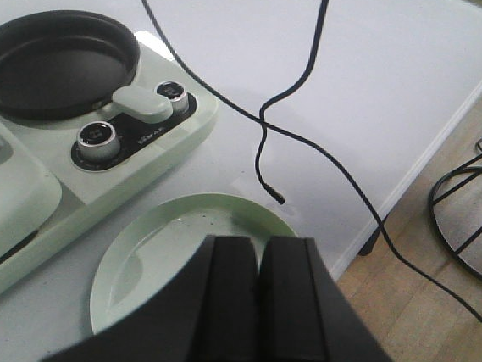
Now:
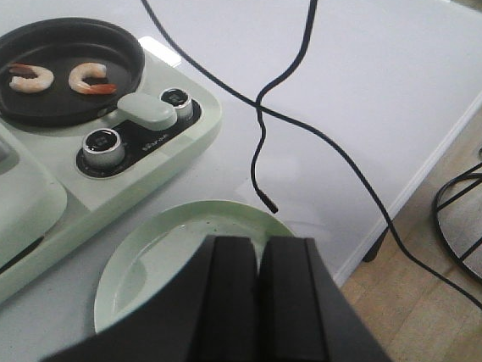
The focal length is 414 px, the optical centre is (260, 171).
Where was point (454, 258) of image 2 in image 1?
[450, 251]
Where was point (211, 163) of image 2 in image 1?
[207, 156]
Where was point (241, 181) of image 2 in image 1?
[237, 175]
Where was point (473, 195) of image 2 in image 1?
[469, 189]
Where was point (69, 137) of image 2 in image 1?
[64, 130]
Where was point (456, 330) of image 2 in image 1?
[451, 322]
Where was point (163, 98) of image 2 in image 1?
[158, 91]
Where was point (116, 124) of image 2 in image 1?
[111, 117]
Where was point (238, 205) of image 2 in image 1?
[234, 198]
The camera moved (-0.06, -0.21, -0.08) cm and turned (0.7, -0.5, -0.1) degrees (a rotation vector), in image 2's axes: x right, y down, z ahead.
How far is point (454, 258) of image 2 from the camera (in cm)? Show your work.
Same point in image 1: (450, 251)
Lens distortion: small
Corrected for the turn = (450, 251) rotated by (-0.7, 0.5, 0.1) degrees = (455, 257)
Parallax in x = 455 - 454 = 1 px, too small to triangulate
Depth ≈ 132.7 cm
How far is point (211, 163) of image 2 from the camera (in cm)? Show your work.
Same point in image 1: (207, 156)
Lens distortion: small
Corrected for the turn = (207, 156) rotated by (-0.7, 0.5, 0.1) degrees = (211, 161)
Parallax in y = 161 - 163 = -2 px, too small to triangulate
Depth ≈ 46.9 cm
